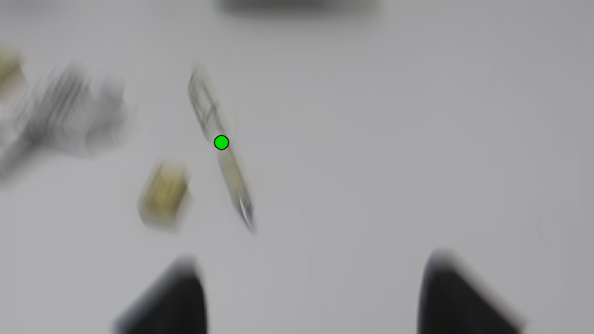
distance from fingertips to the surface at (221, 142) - 12.8 inches
